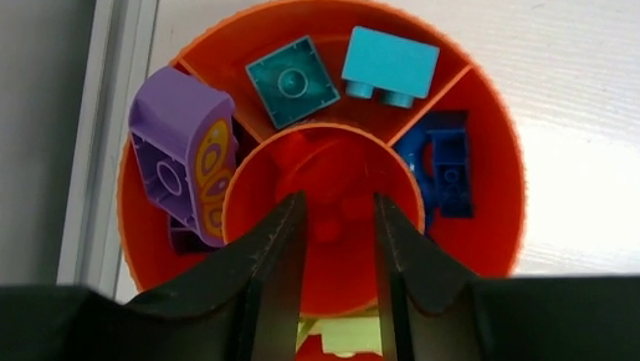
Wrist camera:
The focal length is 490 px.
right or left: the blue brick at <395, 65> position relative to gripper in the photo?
Right
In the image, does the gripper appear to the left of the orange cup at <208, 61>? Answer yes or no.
No
